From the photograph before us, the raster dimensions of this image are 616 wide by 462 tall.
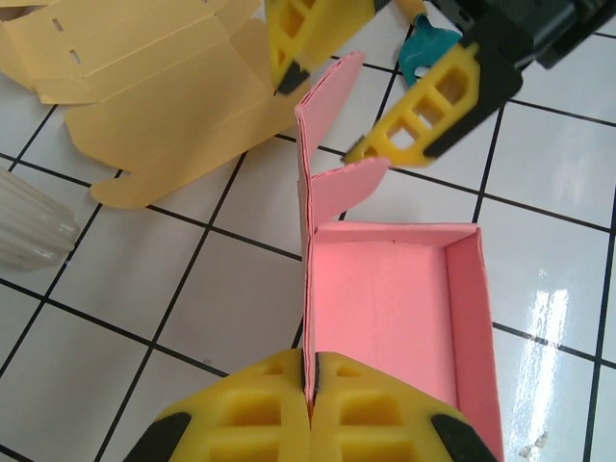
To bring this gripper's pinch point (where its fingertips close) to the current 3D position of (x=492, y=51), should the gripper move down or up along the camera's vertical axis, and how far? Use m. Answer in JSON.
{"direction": "up", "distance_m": 0.092}

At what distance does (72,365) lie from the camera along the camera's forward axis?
281mm

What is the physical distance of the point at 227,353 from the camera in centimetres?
27.7

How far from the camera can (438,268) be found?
261 millimetres

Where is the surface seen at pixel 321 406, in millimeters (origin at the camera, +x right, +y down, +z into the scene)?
(3, 30, 66)

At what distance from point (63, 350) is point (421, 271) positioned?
0.888ft

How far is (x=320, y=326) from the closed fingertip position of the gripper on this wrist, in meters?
0.157

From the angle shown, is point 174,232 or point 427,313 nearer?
point 427,313

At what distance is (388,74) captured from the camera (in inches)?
13.94

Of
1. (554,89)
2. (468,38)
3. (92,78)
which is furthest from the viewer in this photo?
(92,78)

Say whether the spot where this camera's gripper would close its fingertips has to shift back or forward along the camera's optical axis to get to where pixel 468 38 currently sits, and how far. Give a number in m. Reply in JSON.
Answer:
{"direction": "forward", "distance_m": 0.028}

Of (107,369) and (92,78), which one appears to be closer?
(107,369)

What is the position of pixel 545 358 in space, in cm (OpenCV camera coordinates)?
(16.6, 8.7, 26.1)

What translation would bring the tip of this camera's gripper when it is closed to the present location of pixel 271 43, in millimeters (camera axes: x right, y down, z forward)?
(-16, -113, 64)

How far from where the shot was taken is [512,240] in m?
0.292

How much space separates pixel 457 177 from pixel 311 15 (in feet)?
0.693

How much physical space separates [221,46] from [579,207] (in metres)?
0.352

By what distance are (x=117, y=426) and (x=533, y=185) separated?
0.364 m

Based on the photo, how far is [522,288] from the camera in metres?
0.279

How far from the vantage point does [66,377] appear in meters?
0.278

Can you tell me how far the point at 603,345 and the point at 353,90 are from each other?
0.913 ft

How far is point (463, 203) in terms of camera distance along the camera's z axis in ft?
1.001

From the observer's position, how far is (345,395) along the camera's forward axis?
0.070 metres

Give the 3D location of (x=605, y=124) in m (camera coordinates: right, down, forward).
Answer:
(0.255, -0.092, 0.320)

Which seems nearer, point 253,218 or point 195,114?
point 253,218

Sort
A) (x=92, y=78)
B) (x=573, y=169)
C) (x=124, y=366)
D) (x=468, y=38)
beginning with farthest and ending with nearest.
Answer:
(x=92, y=78), (x=573, y=169), (x=124, y=366), (x=468, y=38)

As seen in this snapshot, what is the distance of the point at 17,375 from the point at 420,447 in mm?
331
